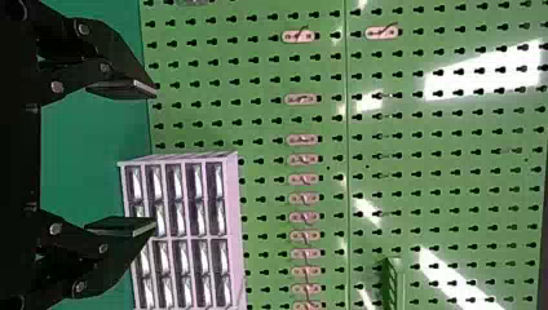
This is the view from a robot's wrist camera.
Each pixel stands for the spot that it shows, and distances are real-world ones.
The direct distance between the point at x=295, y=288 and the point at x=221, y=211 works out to 34.4 cm.
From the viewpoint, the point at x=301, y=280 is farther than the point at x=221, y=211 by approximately 17.7 cm.
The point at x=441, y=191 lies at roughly 70.7 cm from the camera.
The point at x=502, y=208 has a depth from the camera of 70.9 cm.
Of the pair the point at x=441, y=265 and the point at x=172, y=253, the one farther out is the point at x=441, y=265.
